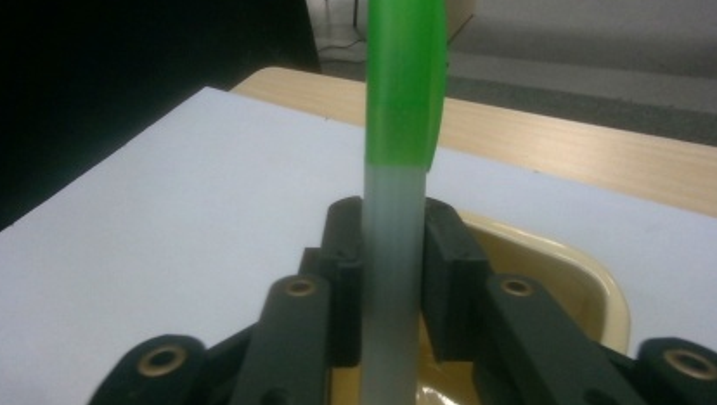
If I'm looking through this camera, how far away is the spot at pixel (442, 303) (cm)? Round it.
8 cm
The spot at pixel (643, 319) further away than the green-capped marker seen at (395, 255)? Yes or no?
yes
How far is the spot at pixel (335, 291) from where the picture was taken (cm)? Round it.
7 cm
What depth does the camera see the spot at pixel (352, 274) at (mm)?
75 mm
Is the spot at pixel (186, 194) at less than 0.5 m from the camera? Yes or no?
yes
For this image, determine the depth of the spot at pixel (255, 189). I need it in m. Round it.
0.32 m
